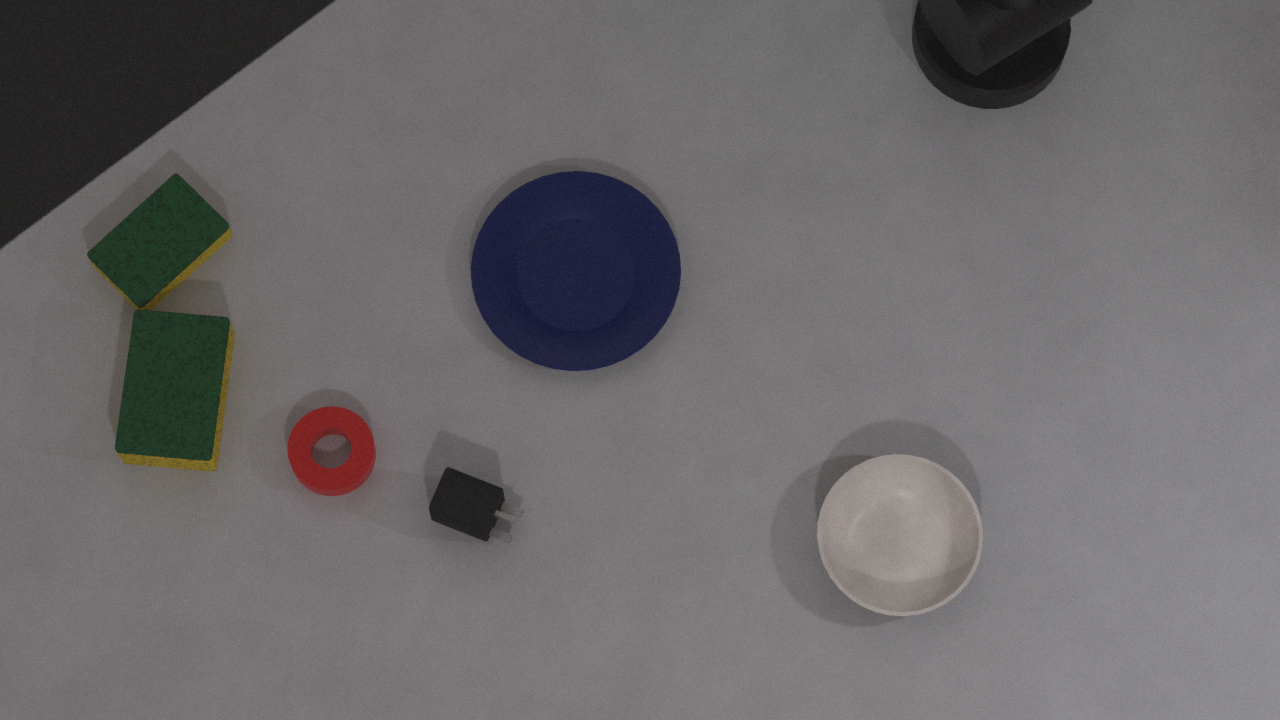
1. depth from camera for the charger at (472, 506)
roughly 242 centimetres
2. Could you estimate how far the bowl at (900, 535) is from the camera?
roughly 246 centimetres
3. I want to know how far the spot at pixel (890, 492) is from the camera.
roughly 247 centimetres
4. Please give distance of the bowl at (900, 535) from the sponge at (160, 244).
roughly 62 centimetres
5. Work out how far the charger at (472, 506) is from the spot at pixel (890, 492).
roughly 32 centimetres
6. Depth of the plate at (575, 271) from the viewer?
roughly 252 centimetres
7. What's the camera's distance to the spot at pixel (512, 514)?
roughly 246 centimetres
